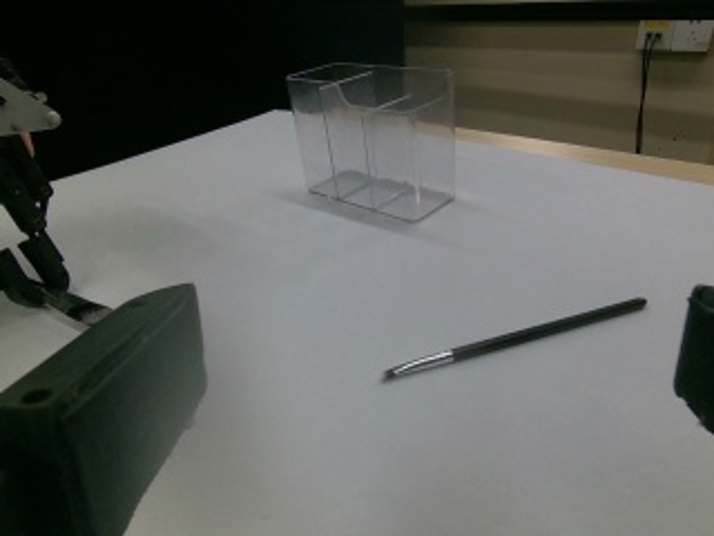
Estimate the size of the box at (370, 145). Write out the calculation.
Actual span ≈ 12.1 cm
Edges: (370, 65), (370, 208)
Span in pixels = 208 − 65 = 143 px
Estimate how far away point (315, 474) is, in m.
0.196
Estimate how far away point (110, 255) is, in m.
0.369
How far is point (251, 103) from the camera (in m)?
1.010
